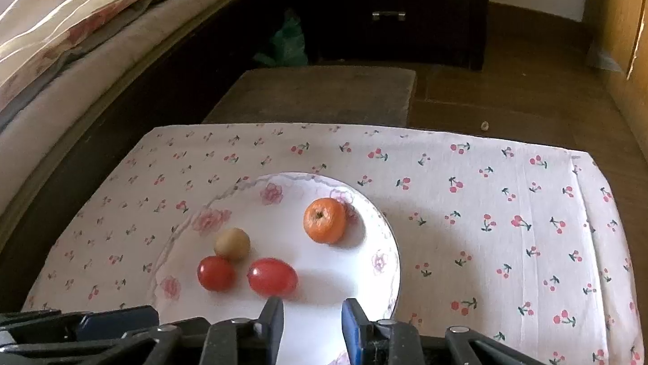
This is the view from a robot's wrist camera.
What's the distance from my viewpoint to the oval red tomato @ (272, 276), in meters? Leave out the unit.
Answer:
0.227
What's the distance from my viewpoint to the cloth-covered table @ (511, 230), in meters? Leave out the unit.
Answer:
0.239
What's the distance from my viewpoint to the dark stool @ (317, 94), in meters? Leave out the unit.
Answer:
0.423
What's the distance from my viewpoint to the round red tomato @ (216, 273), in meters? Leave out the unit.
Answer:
0.243
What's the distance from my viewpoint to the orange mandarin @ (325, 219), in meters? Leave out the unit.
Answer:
0.245
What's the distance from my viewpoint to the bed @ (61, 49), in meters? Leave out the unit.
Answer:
0.319
